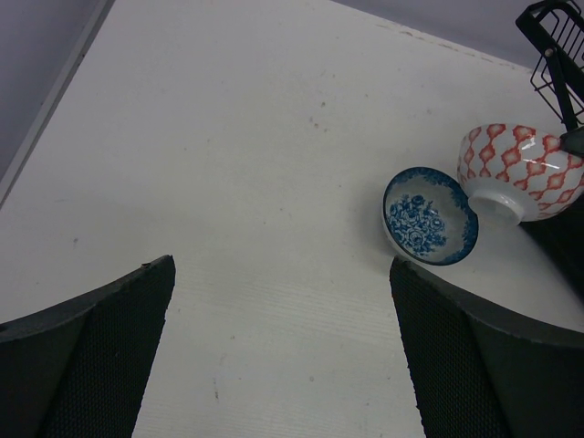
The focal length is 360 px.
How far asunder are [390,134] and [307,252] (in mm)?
211

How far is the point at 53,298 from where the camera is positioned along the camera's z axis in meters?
0.342

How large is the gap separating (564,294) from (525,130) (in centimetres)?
28.3

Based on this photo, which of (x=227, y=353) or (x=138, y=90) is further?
(x=138, y=90)

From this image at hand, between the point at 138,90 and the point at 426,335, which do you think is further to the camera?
the point at 138,90

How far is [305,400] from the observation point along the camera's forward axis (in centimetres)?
35.7

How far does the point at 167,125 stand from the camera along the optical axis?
0.428m

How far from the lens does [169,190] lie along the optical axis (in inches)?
15.82

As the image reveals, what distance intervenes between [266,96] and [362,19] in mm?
225

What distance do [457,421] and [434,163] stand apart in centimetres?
44.8

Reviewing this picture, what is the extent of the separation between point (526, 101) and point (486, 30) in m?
0.132

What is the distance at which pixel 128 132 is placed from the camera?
0.415 meters

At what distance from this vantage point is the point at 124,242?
14.68 inches

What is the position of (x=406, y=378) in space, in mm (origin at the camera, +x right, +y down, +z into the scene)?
(118, 170, 385)

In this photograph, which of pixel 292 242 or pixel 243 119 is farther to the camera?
pixel 243 119

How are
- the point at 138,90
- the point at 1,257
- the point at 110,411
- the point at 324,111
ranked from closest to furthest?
the point at 110,411
the point at 1,257
the point at 138,90
the point at 324,111

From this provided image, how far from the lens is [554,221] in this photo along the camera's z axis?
43.7 centimetres

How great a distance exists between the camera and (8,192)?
0.367 meters

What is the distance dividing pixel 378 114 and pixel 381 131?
0.028 meters

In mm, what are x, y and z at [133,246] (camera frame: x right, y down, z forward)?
(-173, 26, 373)

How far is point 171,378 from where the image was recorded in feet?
1.115

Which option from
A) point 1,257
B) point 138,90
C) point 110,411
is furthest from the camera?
point 138,90

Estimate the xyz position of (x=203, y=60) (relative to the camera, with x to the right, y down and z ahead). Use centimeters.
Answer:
(-12.5, -21.4, 47.0)
